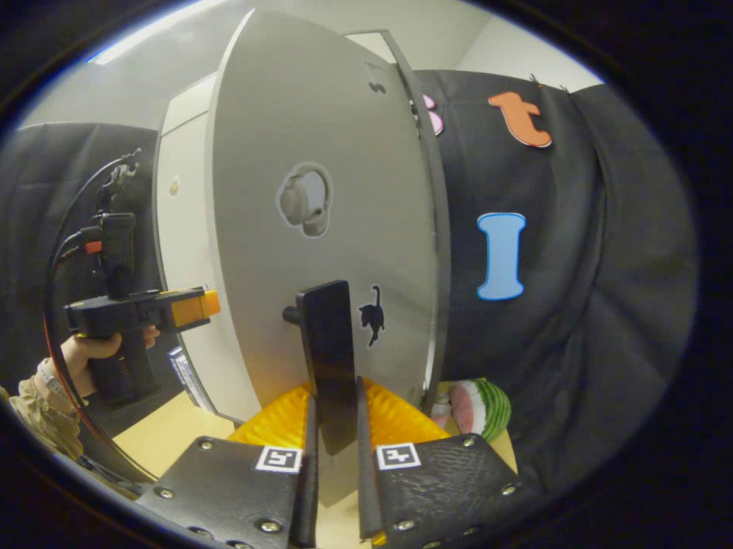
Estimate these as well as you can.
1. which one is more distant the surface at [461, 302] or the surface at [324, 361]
The surface at [461, 302]
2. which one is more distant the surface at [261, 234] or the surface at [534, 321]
The surface at [534, 321]
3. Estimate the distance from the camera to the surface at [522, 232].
26.9in
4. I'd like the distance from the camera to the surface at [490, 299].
29.9in
